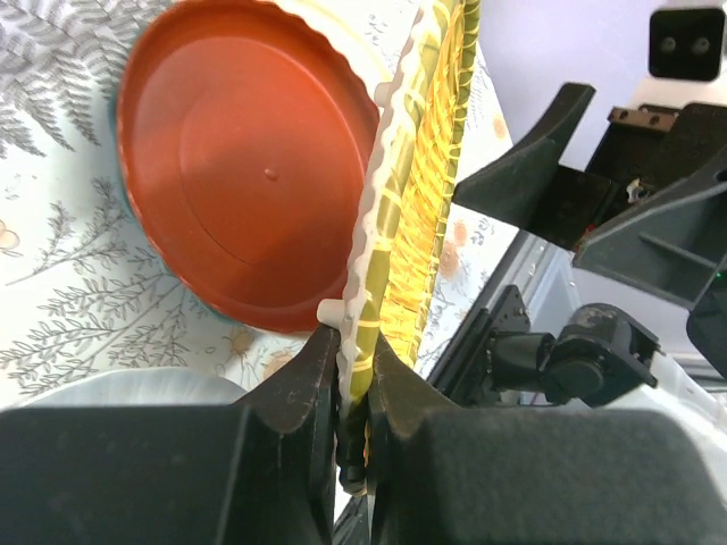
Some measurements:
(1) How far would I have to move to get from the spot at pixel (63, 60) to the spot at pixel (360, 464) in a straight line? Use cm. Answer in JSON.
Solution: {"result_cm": 22.9}
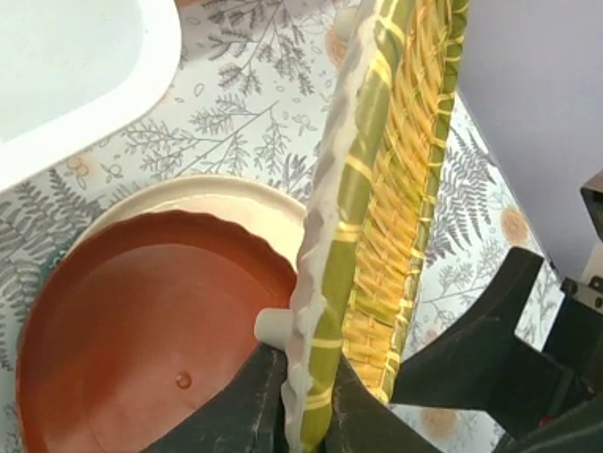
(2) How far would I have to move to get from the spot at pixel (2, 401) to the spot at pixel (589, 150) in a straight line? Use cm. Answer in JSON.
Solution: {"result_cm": 53.5}
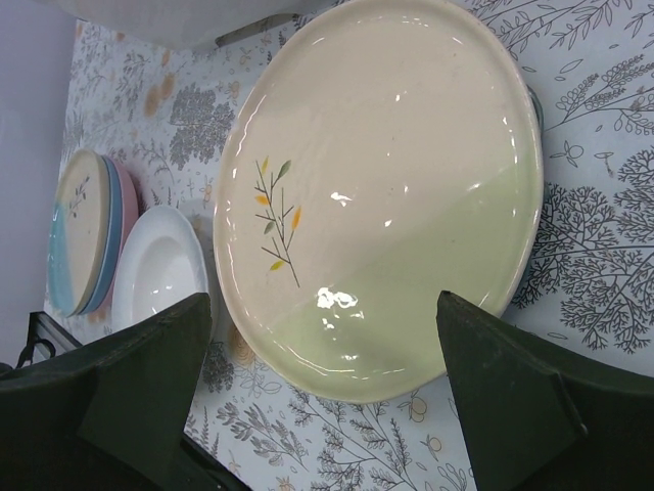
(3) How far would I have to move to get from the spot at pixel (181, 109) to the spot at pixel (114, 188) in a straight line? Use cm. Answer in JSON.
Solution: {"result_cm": 11.4}
